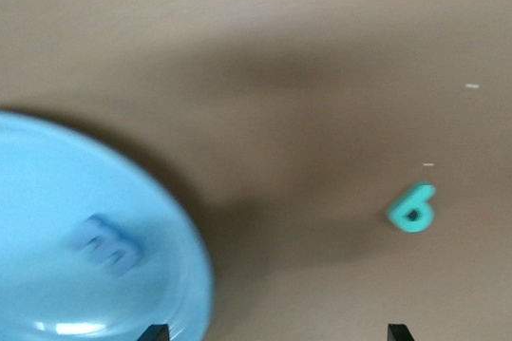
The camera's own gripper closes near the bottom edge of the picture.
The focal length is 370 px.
**Left or right of the gripper: the blue plate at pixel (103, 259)?**
left

**How far does the hand need to go straight ahead to be even with the blue plate (centimetres)?**
5.5

